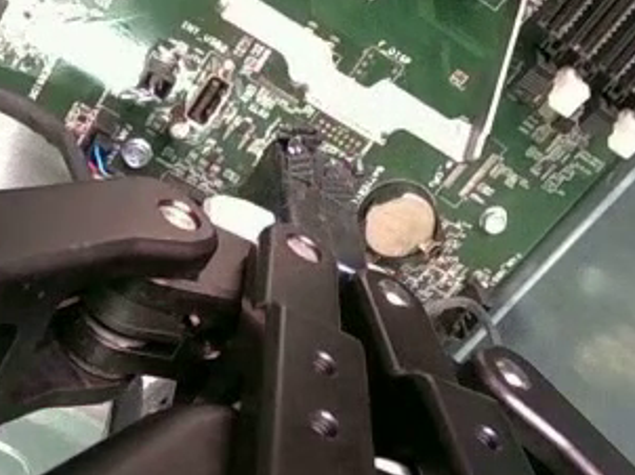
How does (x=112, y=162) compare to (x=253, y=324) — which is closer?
(x=253, y=324)

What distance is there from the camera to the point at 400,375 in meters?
0.109

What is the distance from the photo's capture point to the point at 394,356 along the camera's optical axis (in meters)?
0.114

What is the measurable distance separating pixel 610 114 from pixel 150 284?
139 millimetres

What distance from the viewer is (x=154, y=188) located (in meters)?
0.120

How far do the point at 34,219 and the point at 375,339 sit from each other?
5.0 centimetres

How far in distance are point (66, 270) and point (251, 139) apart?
130 millimetres

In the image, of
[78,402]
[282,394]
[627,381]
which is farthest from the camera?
[627,381]

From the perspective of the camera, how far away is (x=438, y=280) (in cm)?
24.8

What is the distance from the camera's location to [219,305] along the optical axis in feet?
0.378

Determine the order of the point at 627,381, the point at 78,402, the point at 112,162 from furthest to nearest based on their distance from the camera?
the point at 112,162, the point at 627,381, the point at 78,402

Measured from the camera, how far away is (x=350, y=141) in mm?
224

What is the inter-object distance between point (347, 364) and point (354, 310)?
2.8 cm

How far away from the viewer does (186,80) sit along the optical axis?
8.29 inches

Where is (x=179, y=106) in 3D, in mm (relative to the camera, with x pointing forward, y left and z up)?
(210, 35, 33)

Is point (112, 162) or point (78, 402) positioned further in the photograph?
point (112, 162)

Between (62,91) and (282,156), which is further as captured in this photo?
(62,91)

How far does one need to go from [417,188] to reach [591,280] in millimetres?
51

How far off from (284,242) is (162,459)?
0.053m

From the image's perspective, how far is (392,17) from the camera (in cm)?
20.8

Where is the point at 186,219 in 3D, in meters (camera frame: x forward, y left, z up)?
(0.118, 0.019, 0.003)

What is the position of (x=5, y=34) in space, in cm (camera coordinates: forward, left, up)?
(20.1, 7.8, 5.1)

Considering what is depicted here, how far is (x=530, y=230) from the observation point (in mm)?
243
